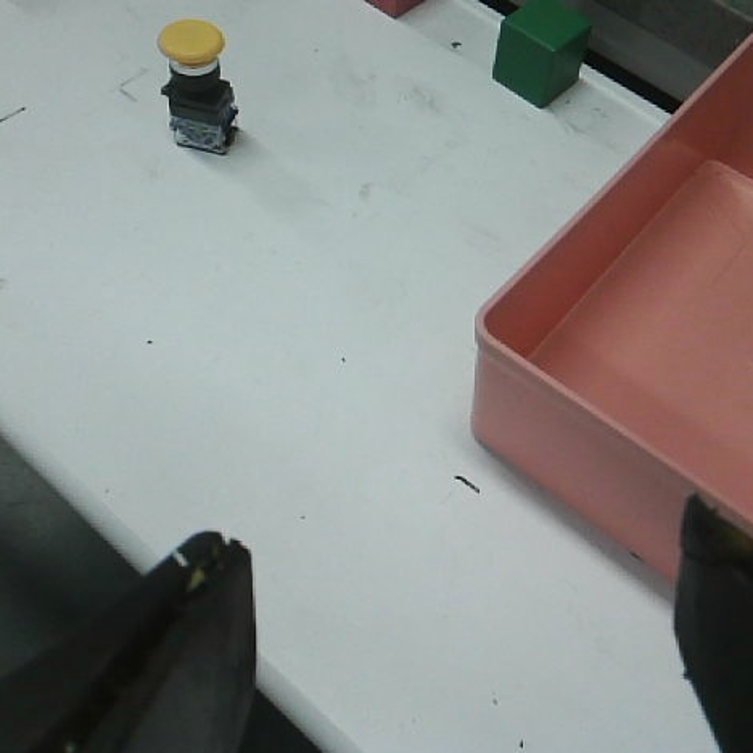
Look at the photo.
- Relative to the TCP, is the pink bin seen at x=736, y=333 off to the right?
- yes
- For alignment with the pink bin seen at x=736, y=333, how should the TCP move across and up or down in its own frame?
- right: 0.18 meters, down: 0.08 meters
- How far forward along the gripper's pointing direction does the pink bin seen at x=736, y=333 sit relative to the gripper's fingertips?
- 0.38 meters
